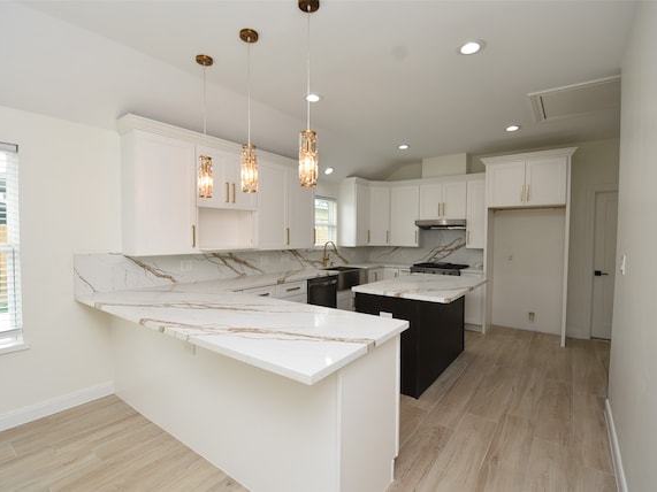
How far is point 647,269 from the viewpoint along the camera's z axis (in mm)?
1525

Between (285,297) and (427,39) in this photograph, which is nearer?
(427,39)

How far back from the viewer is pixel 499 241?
4.89 m

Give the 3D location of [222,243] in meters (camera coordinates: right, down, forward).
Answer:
(-1.21, -0.03, 3.77)

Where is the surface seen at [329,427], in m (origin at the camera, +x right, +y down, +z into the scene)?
(0.00, 0.79, 1.44)

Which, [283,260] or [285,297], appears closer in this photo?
[285,297]

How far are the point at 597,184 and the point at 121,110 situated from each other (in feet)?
17.5

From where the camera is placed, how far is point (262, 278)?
3840 millimetres

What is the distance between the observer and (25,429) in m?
2.37

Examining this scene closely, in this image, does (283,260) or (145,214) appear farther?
(283,260)

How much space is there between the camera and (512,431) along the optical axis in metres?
2.33

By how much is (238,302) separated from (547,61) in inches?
111

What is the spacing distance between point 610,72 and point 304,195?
3.15 meters

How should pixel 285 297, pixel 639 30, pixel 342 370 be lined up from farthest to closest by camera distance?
pixel 285 297, pixel 639 30, pixel 342 370

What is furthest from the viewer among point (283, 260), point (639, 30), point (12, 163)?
point (283, 260)

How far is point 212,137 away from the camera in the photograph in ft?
10.5

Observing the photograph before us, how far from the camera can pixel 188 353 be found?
211 cm

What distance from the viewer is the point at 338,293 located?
468 centimetres

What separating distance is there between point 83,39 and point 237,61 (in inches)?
37.2

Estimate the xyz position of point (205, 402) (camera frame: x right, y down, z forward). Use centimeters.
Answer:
(-75, 96, 203)

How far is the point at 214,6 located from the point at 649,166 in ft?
7.77

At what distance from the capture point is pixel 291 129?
12.4 ft

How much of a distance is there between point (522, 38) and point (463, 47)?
0.36m
